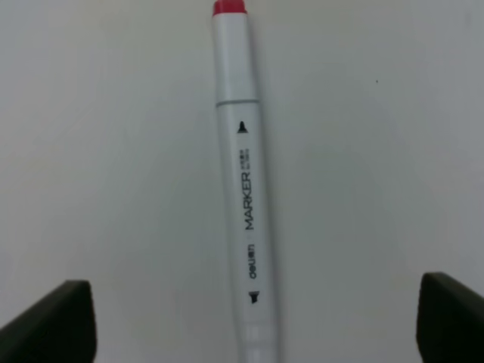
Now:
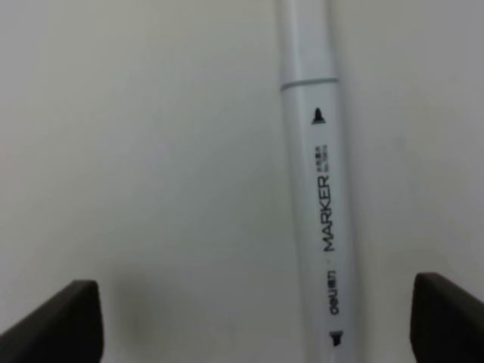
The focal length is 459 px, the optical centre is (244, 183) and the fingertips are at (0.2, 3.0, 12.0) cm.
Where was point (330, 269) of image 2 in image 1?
[250, 243]
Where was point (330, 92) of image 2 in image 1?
[252, 110]
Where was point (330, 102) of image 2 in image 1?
[252, 117]
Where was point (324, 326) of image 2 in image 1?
[244, 287]
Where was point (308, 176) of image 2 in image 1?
[234, 172]
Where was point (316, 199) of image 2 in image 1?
[240, 190]
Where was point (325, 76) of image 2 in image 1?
[249, 97]
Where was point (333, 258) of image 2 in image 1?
[252, 234]
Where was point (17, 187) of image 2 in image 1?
out of view
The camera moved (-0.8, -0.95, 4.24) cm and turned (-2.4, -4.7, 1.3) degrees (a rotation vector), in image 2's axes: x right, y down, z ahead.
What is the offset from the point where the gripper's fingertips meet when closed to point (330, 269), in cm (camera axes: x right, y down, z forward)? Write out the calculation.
Same point in image 1: (250, 243)
Lens distortion: small
With the camera's turn undone = (250, 243) rotated by (2.4, 4.7, -1.3) degrees = (289, 223)
Shift in y = 223 - 269 = -46 px
Pixels from centre = 223 - 183 = 40 px
Depth = (focal length * move down - pixels from centre * move ahead) / shift = (459 * (-0.95) - 40 * 4.24) / (-46) = (-436.05 - 169.6) / (-46) = -605.65 / (-46) = 13.2 cm
Right of the camera = (x - centre x) * depth / focal length = (330 - 244) * 13.2 / 459 = 2.5 cm
Down from the camera = (y - centre y) * depth / focal length = (269 - 183) * 13.2 / 459 = 2.5 cm
From the fingertips = (right, down, depth) - fingertips = (2.5, 2.5, 13.2) - (0.2, 3.0, 12.0) = (2.3, -0.5, 1.2) cm
Between the fingers? maybe
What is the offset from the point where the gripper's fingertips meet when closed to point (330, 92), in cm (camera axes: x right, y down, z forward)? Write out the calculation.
Same point in image 1: (252, 110)
Lens distortion: small
With the camera's turn undone = (252, 110) rotated by (2.4, 4.7, -1.3) degrees = (288, 89)
Shift in x = 288 - 330 = -42 px
Pixels from centre = 288 - 244 = 44 px
Depth = (focal length * move right - pixels from centre * move ahead) / shift = (459 * (-0.8) - 44 * 4.24) / (-42) = (-367.2 - 186.56) / (-42) = -553.76 / (-42) = 13.2 cm
Right of the camera = (x - centre x) * depth / focal length = (330 - 244) * 13.2 / 459 = 2.5 cm
Down from the camera = (y - centre y) * depth / focal length = (92 - 183) * 13.2 / 459 = -2.6 cm
From the fingertips = (right, down, depth) - fingertips = (2.5, -2.6, 13.2) - (0.2, 3.0, 12.0) = (2.3, -5.6, 1.2) cm
Between the fingers? no
